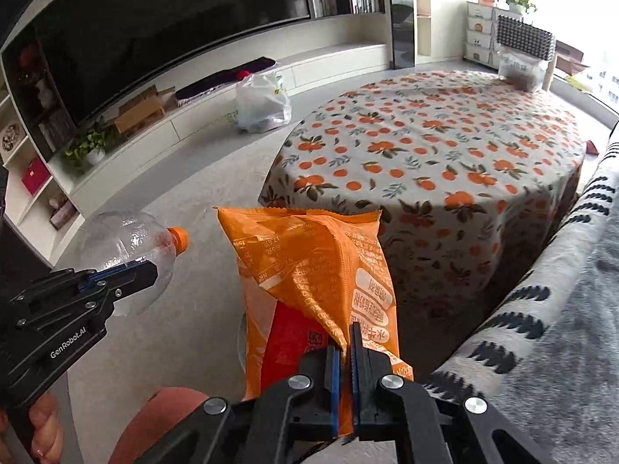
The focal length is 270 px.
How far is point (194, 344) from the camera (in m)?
0.68
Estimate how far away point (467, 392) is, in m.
0.18
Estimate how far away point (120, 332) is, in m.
0.72
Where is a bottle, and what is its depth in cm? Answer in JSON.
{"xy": [113, 238], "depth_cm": 14.0}
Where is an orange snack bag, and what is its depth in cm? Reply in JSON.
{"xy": [312, 270], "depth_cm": 12.4}
